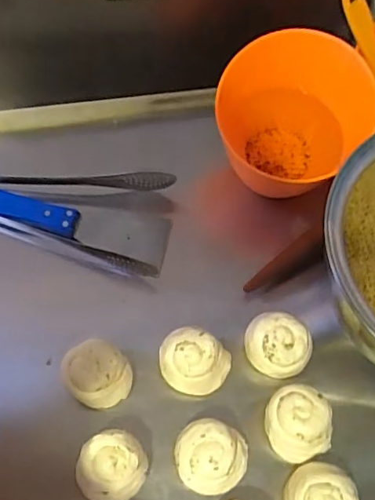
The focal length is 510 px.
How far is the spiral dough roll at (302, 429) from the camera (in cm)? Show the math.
Edge pixels: (298, 384), (298, 465)
Actual size ≈ 7.7 cm
Size in the image = 465 − 384 = 81 px
Distance = focal length × actual size / size in the image = 510 × 7.7 / 81 = 48.5 cm
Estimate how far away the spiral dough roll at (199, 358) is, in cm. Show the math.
Edge pixels: (158, 362), (231, 362)
Actual size ≈ 7.2 cm
Size in the image = 231 − 158 = 73 px
Distance = focal length × actual size / size in the image = 510 × 7.2 / 73 = 50.3 cm
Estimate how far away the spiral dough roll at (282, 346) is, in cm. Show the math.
Edge pixels: (243, 345), (312, 345)
Actual size ≈ 6.9 cm
Size in the image = 312 − 243 = 69 px
Distance = focal length × actual size / size in the image = 510 × 6.9 / 69 = 51.0 cm
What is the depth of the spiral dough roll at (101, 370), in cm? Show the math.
Edge pixels: (60, 373), (133, 373)
Actual size ≈ 7.1 cm
Size in the image = 133 − 60 = 73 px
Distance = focal length × actual size / size in the image = 510 × 7.1 / 73 = 49.6 cm
